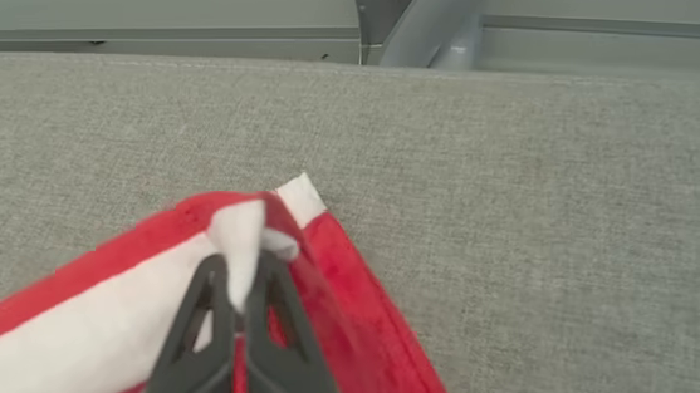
Of the surface at [395, 366] and the surface at [11, 188], the camera is farther from the surface at [11, 188].
From the lens, the surface at [437, 324] is about one hundred seventy-three millimetres away.
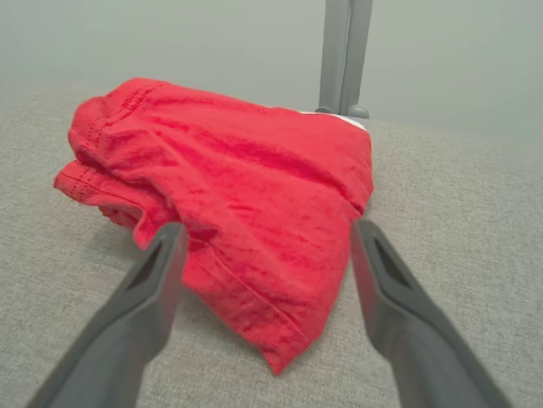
Of the surface at [164, 132] and the surface at [320, 328], the camera is farther from the surface at [164, 132].
From the lens, the surface at [468, 37] is about six hundred thirty-three millimetres away.
